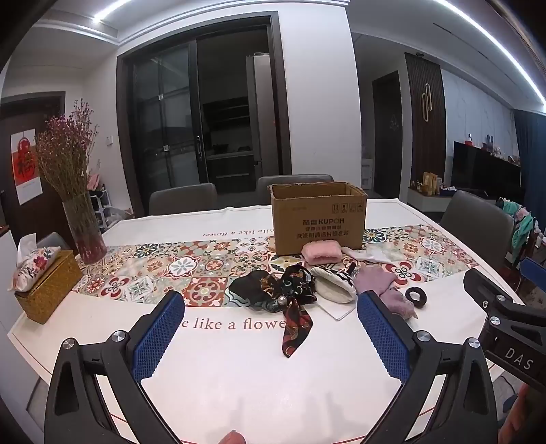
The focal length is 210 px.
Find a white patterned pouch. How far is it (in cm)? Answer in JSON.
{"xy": [334, 285], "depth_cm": 37.9}
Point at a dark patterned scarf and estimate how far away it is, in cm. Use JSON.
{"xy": [290, 301], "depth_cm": 36.4}
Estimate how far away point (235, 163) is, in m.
3.495
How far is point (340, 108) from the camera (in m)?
1.381
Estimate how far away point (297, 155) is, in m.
1.570
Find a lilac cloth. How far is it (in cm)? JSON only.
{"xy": [382, 285], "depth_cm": 37.1}
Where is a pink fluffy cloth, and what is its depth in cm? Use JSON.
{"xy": [321, 251], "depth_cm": 47.6}
